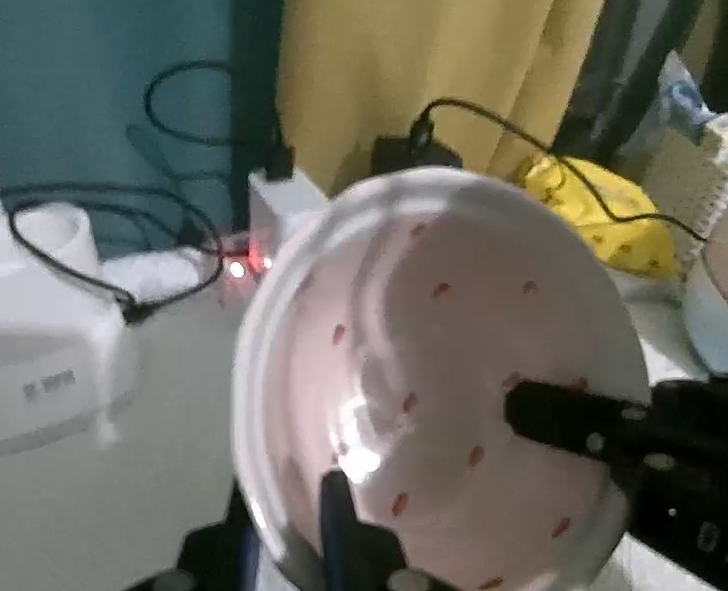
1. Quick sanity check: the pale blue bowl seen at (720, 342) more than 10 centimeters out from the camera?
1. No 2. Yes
2. Yes
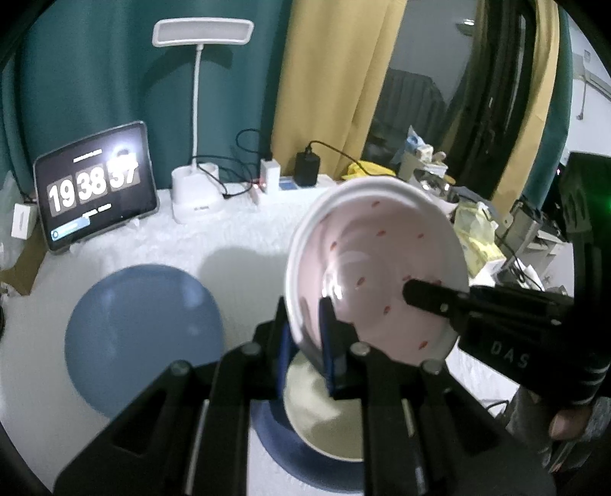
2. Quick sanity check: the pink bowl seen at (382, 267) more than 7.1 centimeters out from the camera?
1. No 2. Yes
2. Yes
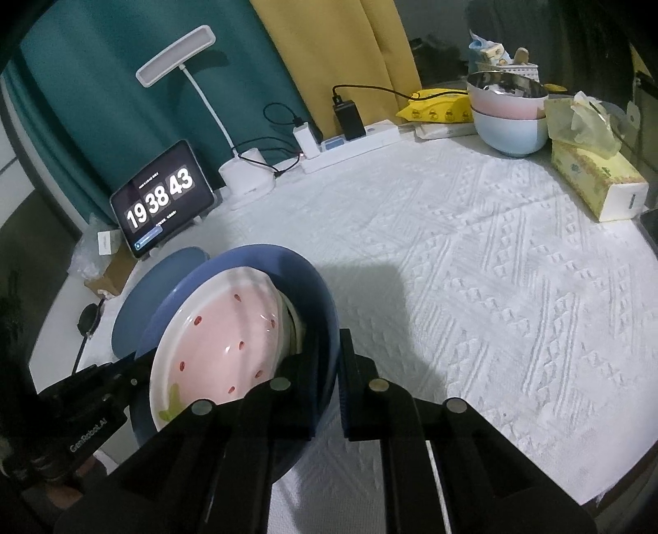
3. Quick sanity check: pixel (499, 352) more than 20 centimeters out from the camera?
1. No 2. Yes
1. No
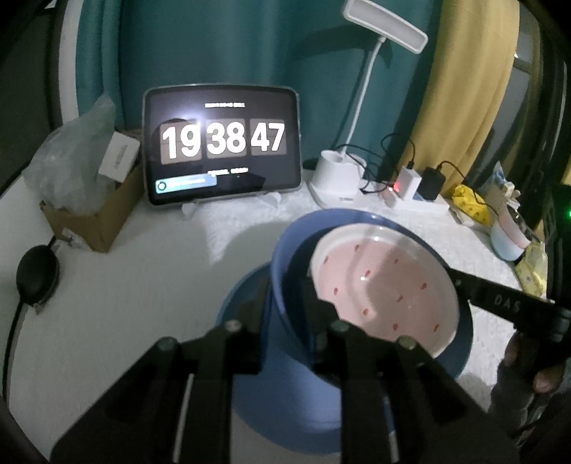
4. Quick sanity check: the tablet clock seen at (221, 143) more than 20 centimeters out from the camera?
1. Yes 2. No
1. Yes
